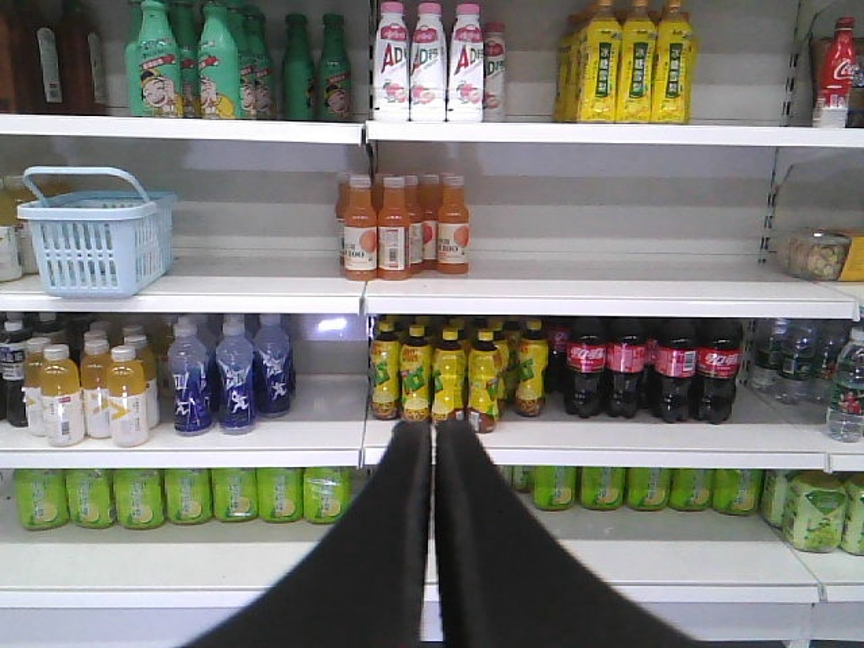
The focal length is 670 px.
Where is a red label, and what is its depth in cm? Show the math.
Location: (586, 358)
Endpoints: (567, 358), (605, 358)
Span in pixels = 605 - 567 = 38 px
Physical span ≈ 6.4 cm
Depth = focal length × physical span / span in pixels = 670 × 6.4 / 38 = 112.8 cm
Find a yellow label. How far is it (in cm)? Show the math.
Location: (601, 41)
Endpoints: (581, 68), (617, 71)
Span in pixels = √((617 - 581)² + (71 - 68)²) = 36 px
Physical span ≈ 5.5 cm
Depth = focal length × physical span / span in pixels = 670 × 5.5 / 36 = 102.4 cm
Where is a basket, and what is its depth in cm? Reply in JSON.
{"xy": [100, 242], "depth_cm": 94.5}
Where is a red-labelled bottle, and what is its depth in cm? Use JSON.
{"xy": [712, 401], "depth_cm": 138.1}
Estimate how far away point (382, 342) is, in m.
1.124
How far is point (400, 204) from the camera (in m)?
1.076
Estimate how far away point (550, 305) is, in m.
1.040
